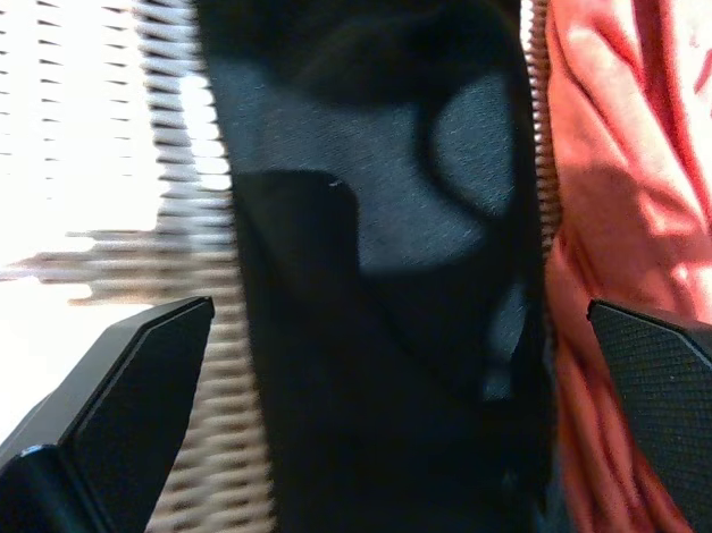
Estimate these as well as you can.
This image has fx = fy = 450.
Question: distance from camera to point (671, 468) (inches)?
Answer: About 3.2 in

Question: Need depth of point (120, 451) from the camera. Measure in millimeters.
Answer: About 69 mm

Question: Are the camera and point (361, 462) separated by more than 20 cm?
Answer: No

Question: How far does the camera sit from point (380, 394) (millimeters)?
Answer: About 142 mm

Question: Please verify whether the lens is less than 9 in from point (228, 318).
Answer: Yes

